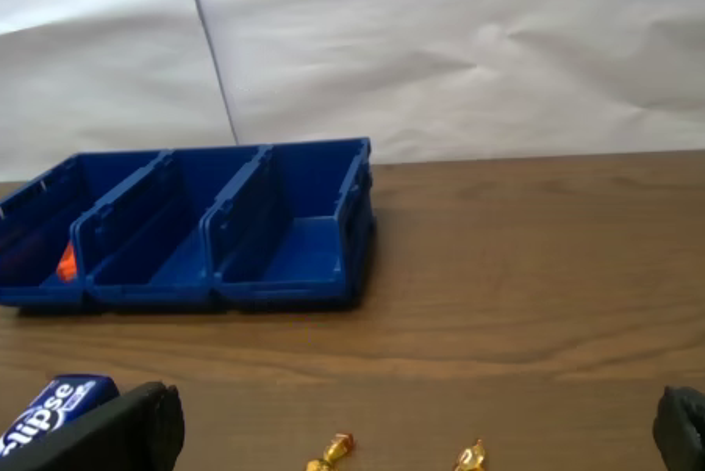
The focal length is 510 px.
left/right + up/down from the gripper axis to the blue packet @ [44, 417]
left by 21.3 centimetres and down by 15.0 centimetres
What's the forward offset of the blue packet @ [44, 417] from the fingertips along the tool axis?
12.2 centimetres
